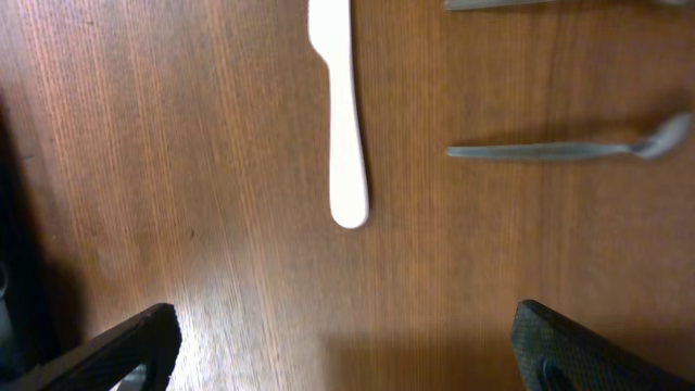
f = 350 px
Along the tool axis, the silver spoon located at [671, 131] sits beyond the tool tip by 12.8 cm.
The side of the gripper that the silver spoon located at [671, 131] is on is the right.
The vertical component of the silver spoon located at [671, 131]'s offset from the gripper axis, in the wrist image, is 1.7 cm up.
